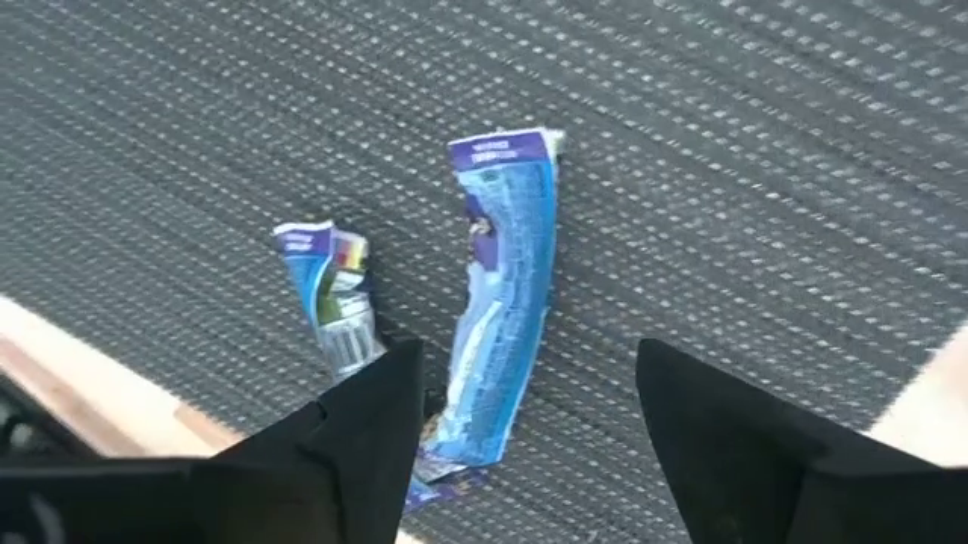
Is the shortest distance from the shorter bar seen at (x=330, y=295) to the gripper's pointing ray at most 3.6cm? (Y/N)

N

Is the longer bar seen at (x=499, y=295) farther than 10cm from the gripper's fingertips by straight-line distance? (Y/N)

N

